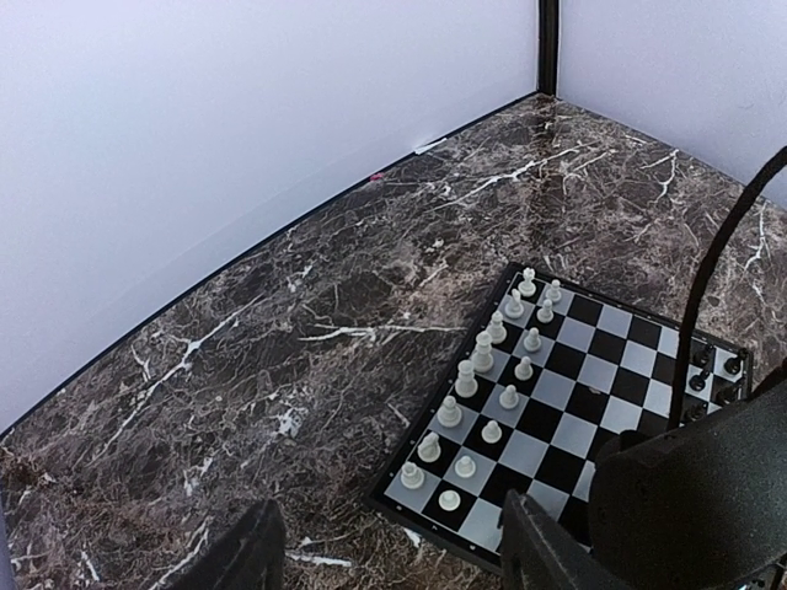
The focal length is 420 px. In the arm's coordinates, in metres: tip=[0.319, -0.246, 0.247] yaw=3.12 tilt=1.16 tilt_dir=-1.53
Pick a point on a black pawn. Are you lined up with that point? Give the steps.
Black pawn: at (697, 381)
Going straight down, the gripper lands at: (434, 578)
Offset right in the picture ≈ 0.248 m
Offset up in the picture ≈ 0.121 m
Picture right, in the arm's axes = (cos(yaw), sin(yaw)) = (cos(3.12), sin(3.12)) = (-1.000, 0.022)
Picture up, in the arm's axes = (-sin(yaw), cos(yaw)) = (-0.022, -1.000)
Move = offset right × picture right + offset up × picture up = 0.248 × (-1.000, 0.022) + 0.121 × (-0.022, -1.000) = (-0.251, -0.116) m
Target = tip + move = (0.319, -0.246) + (-0.251, -0.116) = (0.068, -0.362) m
Length of the move = √((-0.251)² + (-0.116)²) = 0.277 m
Lined up (within 0.02 m)? 0.277 ≥ 0.02, so no
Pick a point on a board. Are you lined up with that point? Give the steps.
Board: at (599, 384)
Going straight down, the gripper lands at: (434, 578)
Offset right in the picture ≈ 0.153 m
Offset up in the picture ≈ 0.140 m
Picture right, in the arm's axes = (cos(yaw), sin(yaw)) = (cos(3.12), sin(3.12)) = (-1.000, 0.022)
Picture up, in the arm's axes = (-sin(yaw), cos(yaw)) = (-0.022, -1.000)
Move = offset right × picture right + offset up × picture up = 0.153 × (-1.000, 0.022) + 0.140 × (-0.022, -1.000) = (-0.156, -0.137) m
Target = tip + move = (0.319, -0.246) + (-0.156, -0.137) = (0.163, -0.383) m
Length of the move = √((-0.156)² + (-0.137)²) = 0.208 m
Lined up (within 0.02 m)? 0.208 ≥ 0.02, so no
